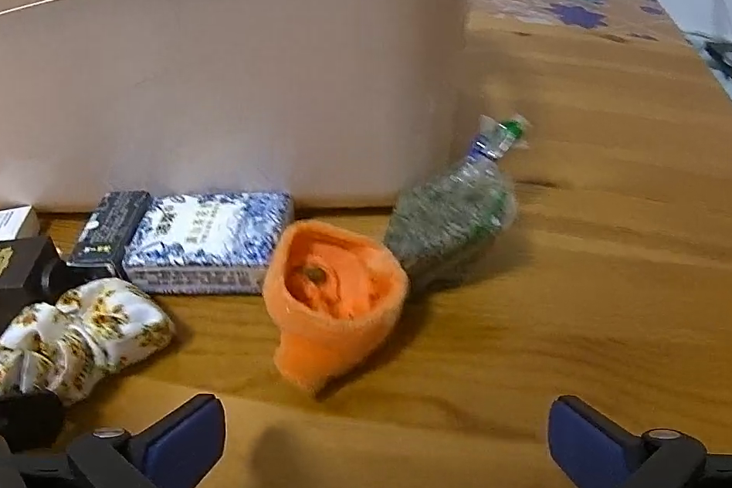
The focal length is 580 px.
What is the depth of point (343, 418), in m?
0.185
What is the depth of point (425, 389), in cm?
19.3
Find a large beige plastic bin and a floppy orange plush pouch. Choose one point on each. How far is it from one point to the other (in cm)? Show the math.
Large beige plastic bin: at (279, 49), depth ≈ 19.9 cm
Floppy orange plush pouch: at (335, 289), depth ≈ 20.9 cm
Difference in the image plane ≈ 9.0 cm
Depth difference = 20.9 − 19.9 = 1.0 cm
Distance = √(difference in the image plane² + depth difference²) = √(9.0² + 1.0²) = 9.1 cm
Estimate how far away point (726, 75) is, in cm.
55.0
